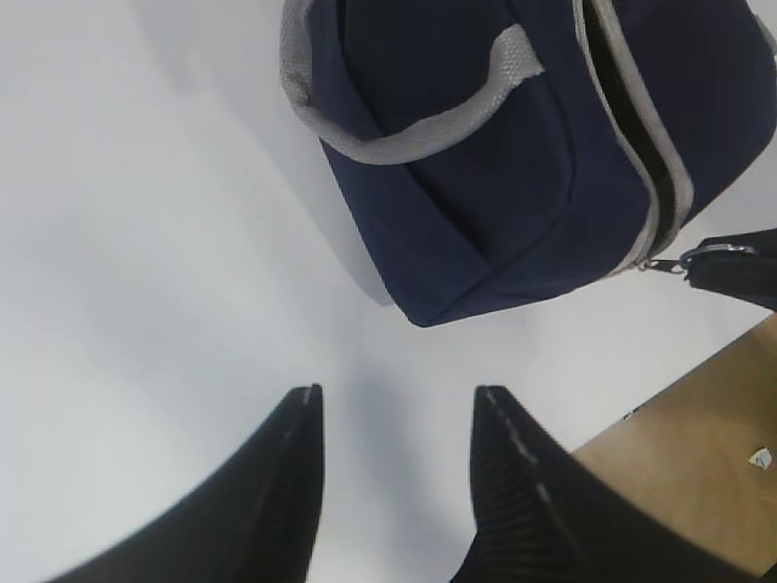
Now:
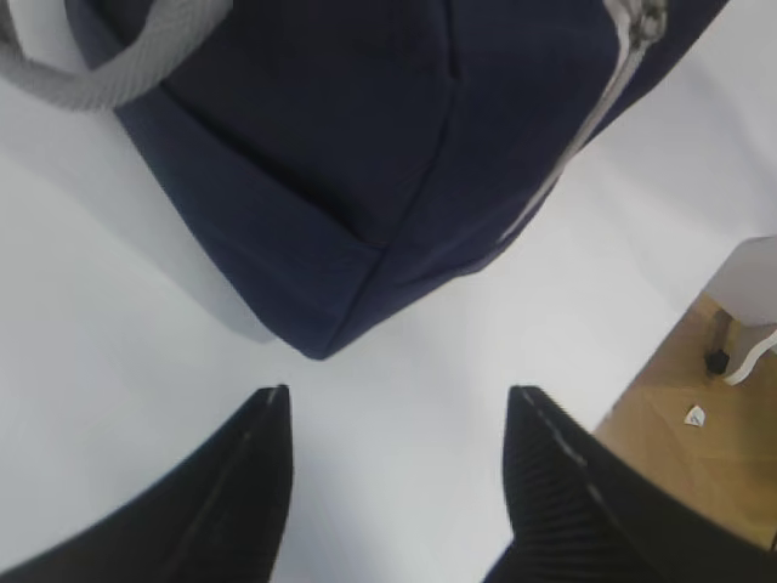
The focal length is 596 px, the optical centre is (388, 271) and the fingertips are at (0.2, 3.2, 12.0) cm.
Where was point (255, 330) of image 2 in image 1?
[380, 295]
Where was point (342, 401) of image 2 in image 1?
[427, 357]
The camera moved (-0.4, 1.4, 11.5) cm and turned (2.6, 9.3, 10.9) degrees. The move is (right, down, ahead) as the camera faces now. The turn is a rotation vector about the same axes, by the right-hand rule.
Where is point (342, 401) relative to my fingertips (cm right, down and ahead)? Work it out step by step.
Match in image 1: (427, 357)
Lens distortion: small
Without the rotation = (427, 357) rotated by (-2.6, -9.3, -10.9) degrees = (349, 385)
Shift in y = 385 - 401 = -16 px
Pixels from centre = 385 - 271 = 114 px
Depth = (focal length * move down - pixels from centre * move ahead) / shift = (596 * 1.4 - 114 * 11.5) / (-16) = (834.4 - 1311) / (-16) = -476.6 / (-16) = 29.8 cm
Right of the camera = (x - centre x) * depth / focal length = (342 - 388) * 29.8 / 596 = -2.3 cm
Down from the camera = (y - centre y) * depth / focal length = (401 - 271) * 29.8 / 596 = 6.5 cm
From the fingertips = (right, down, depth) - fingertips = (-2.3, 6.5, 29.8) - (0.2, 3.2, 12.0) = (-2.5, 3.3, 17.8) cm
Is that point where the fingertips would close? no
